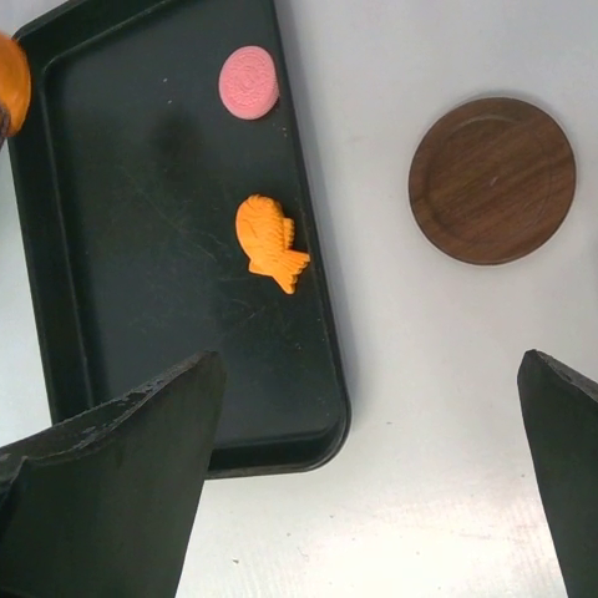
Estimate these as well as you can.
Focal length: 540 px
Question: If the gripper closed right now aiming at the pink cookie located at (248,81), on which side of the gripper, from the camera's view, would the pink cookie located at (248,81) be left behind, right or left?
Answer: left

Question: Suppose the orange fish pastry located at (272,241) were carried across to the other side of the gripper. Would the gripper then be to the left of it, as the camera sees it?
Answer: yes

